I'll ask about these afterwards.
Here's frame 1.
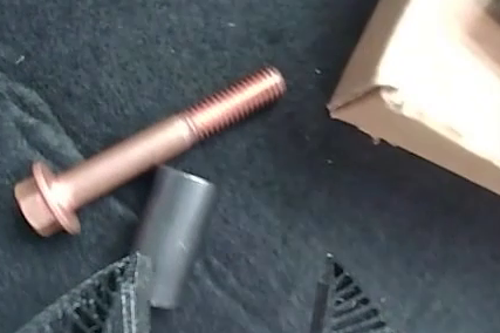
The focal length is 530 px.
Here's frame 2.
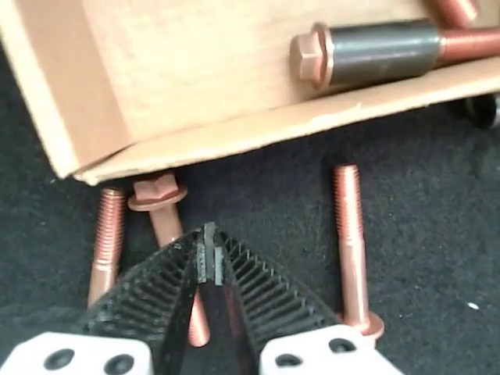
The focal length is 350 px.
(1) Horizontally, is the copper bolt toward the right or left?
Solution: Left.
